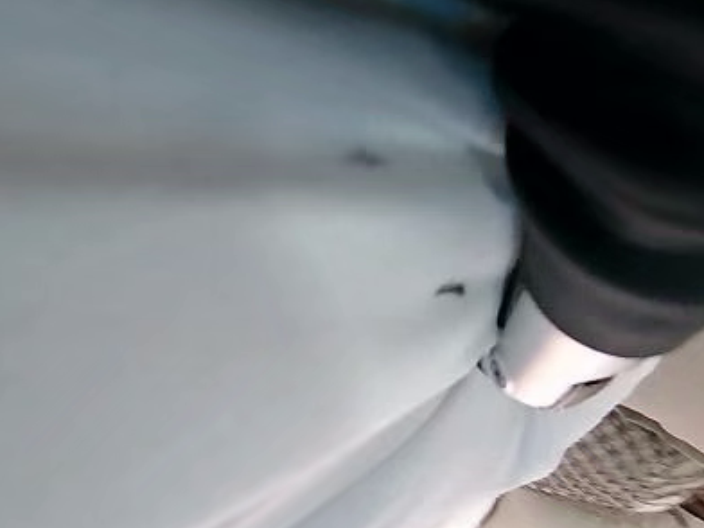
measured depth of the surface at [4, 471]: 6 centimetres
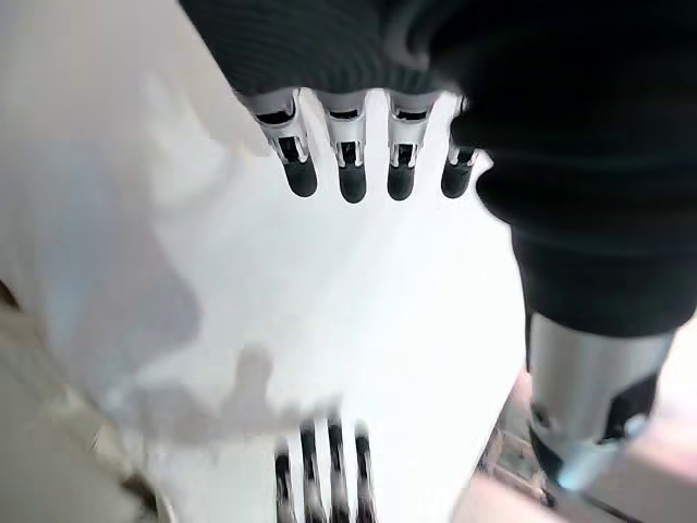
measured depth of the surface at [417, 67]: 7 centimetres
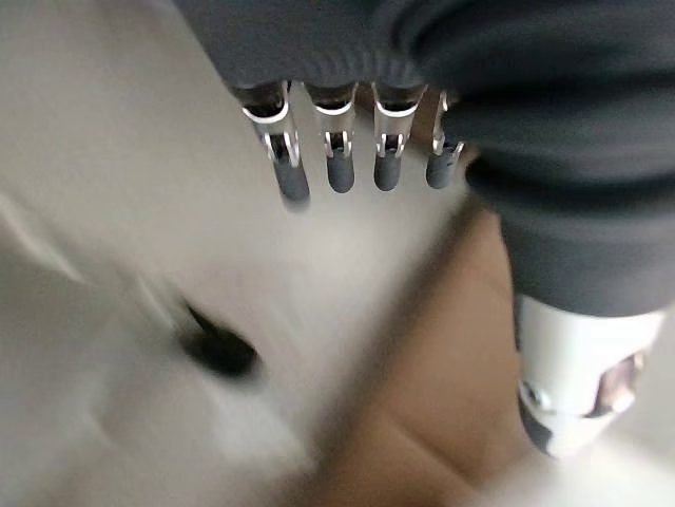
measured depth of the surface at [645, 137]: 5 centimetres
